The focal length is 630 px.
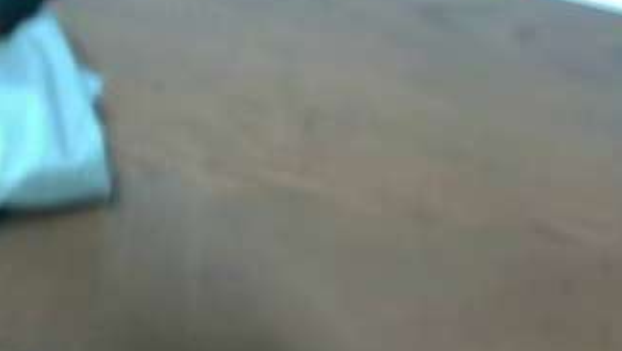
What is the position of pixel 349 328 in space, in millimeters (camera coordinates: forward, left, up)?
(319, -20, -78)

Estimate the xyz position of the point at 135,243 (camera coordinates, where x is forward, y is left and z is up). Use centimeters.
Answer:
(32.5, 8.9, -3.5)

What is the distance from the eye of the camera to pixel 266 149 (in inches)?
15.50

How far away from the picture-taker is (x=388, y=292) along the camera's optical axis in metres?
0.339

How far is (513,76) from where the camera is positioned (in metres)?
0.516

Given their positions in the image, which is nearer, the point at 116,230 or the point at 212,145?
the point at 116,230

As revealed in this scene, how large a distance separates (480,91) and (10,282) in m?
0.354

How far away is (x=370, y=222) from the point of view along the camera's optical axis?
370 mm

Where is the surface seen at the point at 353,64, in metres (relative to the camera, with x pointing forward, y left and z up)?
(0.476, -0.033, 0.085)

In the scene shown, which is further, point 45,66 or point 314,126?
point 314,126

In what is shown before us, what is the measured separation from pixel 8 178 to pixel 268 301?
0.133 metres

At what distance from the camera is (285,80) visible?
0.446 meters

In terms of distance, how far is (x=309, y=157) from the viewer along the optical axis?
0.397 meters

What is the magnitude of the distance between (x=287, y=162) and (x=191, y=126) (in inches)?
2.52

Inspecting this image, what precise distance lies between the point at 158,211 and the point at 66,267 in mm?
56

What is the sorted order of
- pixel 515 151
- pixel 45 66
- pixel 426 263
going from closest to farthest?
pixel 45 66, pixel 426 263, pixel 515 151

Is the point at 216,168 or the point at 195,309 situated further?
the point at 216,168

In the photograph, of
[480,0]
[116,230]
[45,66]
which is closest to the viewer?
[45,66]

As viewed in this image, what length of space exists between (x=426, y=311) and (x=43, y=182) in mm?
200

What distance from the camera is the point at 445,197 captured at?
0.399m

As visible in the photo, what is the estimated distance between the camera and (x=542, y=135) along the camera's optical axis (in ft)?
1.539

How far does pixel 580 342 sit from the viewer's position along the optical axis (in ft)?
1.126
